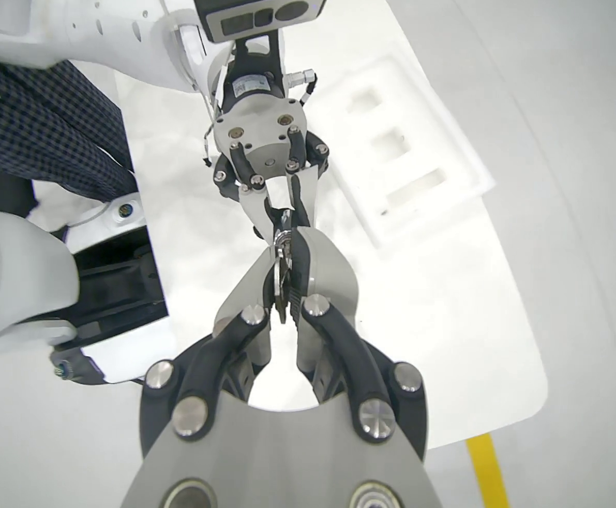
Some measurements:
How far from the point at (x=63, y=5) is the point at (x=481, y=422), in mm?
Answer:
807 mm
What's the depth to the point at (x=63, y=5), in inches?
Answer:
8.2 in
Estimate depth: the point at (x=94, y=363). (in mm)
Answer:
717 mm
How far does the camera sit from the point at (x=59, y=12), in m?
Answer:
0.212 m
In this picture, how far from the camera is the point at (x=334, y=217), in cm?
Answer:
45.0 cm
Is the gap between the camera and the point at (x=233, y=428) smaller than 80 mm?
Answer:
yes
